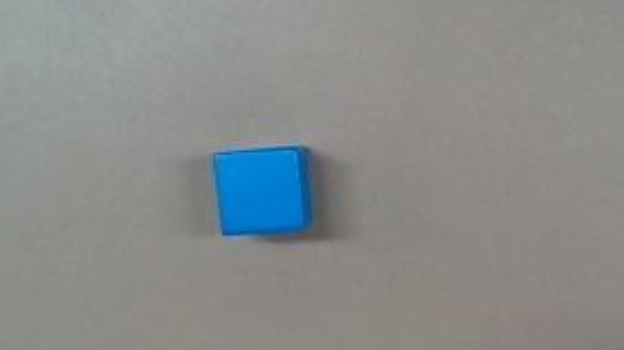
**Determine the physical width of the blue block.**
5.7 cm

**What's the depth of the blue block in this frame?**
50.9 cm

